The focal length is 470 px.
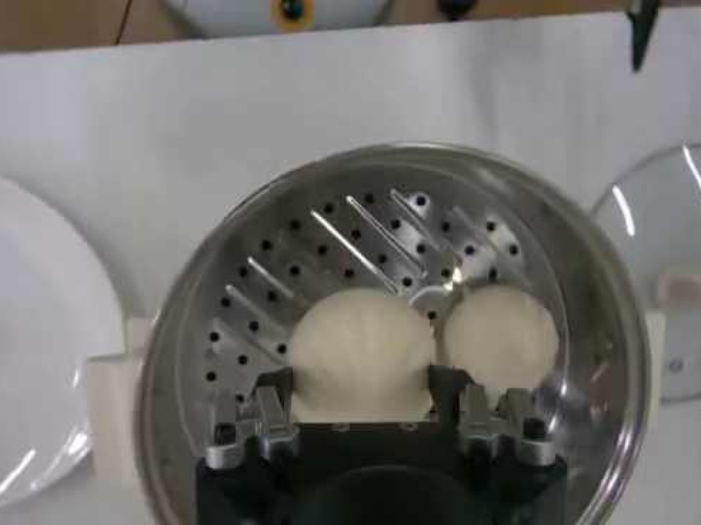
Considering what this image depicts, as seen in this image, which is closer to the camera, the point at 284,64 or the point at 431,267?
the point at 431,267

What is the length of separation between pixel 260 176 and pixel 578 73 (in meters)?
0.338

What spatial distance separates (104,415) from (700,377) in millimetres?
618

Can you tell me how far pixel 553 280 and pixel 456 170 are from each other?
11.3 cm

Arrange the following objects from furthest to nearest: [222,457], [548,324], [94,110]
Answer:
[94,110] → [548,324] → [222,457]

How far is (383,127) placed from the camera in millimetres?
453

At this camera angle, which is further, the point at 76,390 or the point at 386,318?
the point at 76,390

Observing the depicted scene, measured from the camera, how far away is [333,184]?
30.5 centimetres

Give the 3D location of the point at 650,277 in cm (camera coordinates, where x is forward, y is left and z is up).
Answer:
(51.9, -32.9, -1.7)

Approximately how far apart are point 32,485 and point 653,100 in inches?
28.63

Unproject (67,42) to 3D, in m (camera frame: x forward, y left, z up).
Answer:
(1.002, 0.610, 0.475)

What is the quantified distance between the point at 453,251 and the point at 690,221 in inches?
14.08

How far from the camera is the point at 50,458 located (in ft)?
1.408

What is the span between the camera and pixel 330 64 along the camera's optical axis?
442 mm

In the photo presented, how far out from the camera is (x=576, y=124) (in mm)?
488

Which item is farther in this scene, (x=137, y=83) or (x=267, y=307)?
(x=137, y=83)

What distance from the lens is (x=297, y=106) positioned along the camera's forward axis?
0.441 m

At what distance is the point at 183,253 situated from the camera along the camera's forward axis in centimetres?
44.0

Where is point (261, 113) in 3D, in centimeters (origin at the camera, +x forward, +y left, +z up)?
(43.7, 8.2, 13.8)

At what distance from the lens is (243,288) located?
30.7 centimetres

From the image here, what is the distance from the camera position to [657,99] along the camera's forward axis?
0.498 metres

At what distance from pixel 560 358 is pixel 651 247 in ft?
0.832

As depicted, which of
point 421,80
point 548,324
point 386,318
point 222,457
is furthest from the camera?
point 421,80
